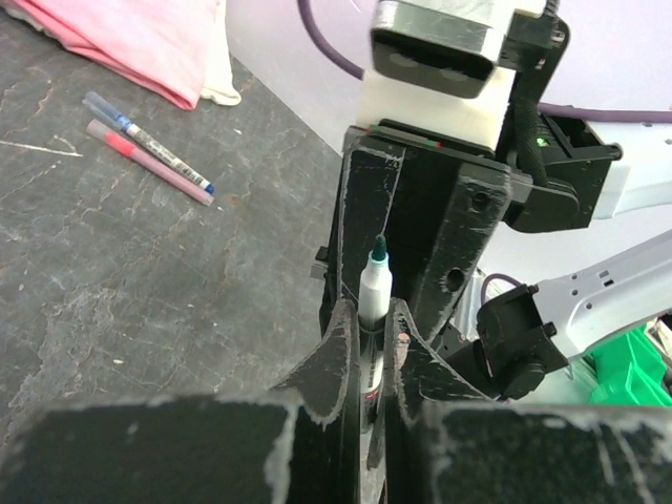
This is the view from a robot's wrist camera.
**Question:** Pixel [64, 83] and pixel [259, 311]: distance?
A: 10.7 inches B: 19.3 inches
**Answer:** A

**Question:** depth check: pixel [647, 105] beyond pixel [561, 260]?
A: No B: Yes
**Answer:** A

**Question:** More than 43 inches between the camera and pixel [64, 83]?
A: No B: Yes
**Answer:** A

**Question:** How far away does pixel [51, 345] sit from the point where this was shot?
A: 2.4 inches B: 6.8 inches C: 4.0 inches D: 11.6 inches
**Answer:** D

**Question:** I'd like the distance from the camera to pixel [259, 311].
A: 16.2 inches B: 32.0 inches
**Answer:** A

